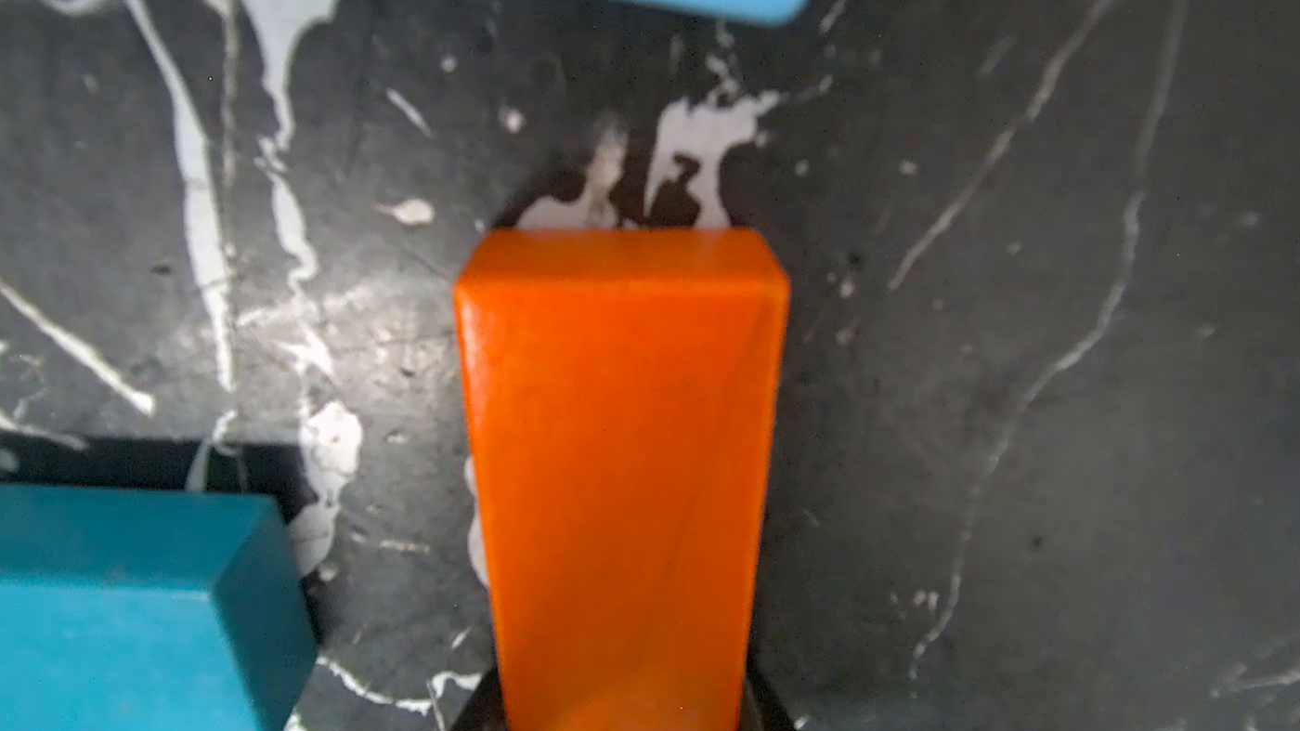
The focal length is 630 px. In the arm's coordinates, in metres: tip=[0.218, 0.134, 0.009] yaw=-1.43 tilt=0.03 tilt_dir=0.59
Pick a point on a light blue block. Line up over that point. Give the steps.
Light blue block: at (43, 615)
Where the gripper would land: (634, 697)
Offset right in the picture ≈ -0.067 m
Offset up in the picture ≈ 0.030 m
Picture right, in the arm's axes = (cos(yaw), sin(yaw)) = (cos(-1.43), sin(-1.43)) = (0.140, -0.990)
Picture up, in the arm's axes = (-sin(yaw), cos(yaw)) = (0.990, 0.140)
Move = offset right · picture right + offset up · picture up = -0.067 · (0.140, -0.990) + 0.030 · (0.990, 0.140) = (0.020, 0.071) m
Target = tip + move = (0.218, 0.134) + (0.020, 0.071) = (0.238, 0.205) m
Length of the move = √(0.020² + 0.071²) = 0.074 m
Already lined up (within 0.02 m)? 0.074 ≥ 0.02, so no
